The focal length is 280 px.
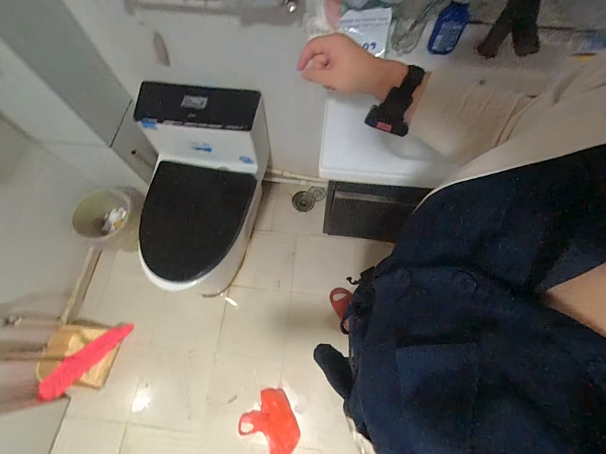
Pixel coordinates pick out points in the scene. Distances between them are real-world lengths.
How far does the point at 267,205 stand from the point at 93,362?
3.290 feet

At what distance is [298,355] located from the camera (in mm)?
1231

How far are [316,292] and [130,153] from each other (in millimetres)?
969

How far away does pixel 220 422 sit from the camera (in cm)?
111.7

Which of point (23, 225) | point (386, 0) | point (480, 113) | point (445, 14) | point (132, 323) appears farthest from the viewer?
point (132, 323)

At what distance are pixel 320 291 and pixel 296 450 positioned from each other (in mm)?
615

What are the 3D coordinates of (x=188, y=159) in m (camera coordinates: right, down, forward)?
(-0.450, -0.264, 1.106)

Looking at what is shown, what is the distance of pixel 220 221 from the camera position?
1118mm

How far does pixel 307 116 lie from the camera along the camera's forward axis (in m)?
1.189

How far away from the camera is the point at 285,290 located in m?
1.327

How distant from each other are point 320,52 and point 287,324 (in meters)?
1.095

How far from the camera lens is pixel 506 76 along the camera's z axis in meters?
0.718

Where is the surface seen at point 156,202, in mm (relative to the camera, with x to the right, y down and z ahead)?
(-523, -89, 1006)

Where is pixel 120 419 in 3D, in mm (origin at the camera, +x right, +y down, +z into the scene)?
(-731, 771, 1125)

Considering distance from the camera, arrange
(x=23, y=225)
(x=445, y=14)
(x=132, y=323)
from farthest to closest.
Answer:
1. (x=132, y=323)
2. (x=23, y=225)
3. (x=445, y=14)

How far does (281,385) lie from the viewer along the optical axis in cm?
118.9

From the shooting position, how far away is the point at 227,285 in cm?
131.2

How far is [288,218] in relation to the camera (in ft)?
4.871

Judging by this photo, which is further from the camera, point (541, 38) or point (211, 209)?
point (211, 209)

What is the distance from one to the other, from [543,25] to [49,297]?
1.775 m

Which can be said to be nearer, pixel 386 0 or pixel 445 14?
pixel 386 0

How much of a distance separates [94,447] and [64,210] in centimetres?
94.5
